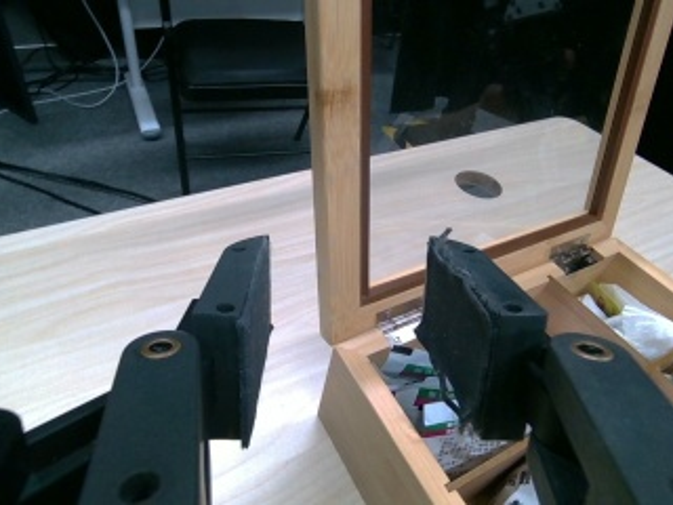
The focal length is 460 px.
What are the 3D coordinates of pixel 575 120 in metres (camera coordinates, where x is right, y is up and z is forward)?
(0.139, 0.077, 0.274)

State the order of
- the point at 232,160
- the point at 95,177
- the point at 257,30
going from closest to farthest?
the point at 257,30, the point at 95,177, the point at 232,160

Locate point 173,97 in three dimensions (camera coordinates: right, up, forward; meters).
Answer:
(-0.410, 0.389, 1.118)

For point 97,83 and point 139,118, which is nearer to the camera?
point 139,118

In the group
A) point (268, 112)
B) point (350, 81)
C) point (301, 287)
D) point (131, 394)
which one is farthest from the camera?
point (268, 112)

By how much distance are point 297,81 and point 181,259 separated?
901 mm

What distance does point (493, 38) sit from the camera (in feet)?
0.713

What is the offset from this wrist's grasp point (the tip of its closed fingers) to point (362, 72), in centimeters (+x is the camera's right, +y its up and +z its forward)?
(0.6, 7.7, 6.8)

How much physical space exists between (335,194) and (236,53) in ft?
3.690

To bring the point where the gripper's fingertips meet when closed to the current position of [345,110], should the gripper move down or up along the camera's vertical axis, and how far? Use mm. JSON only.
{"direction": "up", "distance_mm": 63}

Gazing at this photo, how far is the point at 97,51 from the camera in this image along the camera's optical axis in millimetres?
1871

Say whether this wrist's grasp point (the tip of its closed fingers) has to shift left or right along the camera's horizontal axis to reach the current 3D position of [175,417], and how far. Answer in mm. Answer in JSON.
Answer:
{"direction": "left", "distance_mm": 24}

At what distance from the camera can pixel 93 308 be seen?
31.2 cm

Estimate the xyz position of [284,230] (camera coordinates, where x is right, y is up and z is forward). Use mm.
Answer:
(-46, 19, 400)

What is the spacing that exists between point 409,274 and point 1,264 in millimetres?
302

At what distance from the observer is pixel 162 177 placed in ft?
4.726

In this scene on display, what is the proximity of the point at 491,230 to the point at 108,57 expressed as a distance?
2121mm

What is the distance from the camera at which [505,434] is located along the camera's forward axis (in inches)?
3.21

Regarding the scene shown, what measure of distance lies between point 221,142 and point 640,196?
1379 millimetres

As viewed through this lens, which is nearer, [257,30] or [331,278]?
[331,278]

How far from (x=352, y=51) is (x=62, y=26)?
2.124 meters

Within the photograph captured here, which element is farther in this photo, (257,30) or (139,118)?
(139,118)

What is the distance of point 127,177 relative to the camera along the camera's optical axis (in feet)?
4.645

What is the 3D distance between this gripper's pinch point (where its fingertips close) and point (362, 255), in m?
0.108

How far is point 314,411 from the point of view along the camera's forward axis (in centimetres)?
28.2

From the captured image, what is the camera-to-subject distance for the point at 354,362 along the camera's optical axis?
0.223 meters

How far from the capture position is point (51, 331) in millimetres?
293
